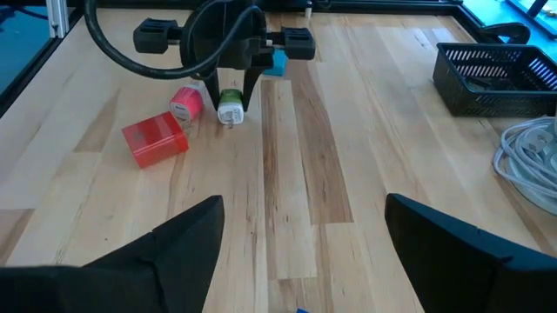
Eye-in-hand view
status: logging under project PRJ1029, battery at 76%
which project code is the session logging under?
It's logging under project PRJ1029.
What distance is the spot at (230, 105) from the robot's fingertips?
24.7 cm
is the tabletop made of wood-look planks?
Yes, the tabletop has a wood plank pattern.
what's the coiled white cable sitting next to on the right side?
The coiled white cable is next to the black basket.
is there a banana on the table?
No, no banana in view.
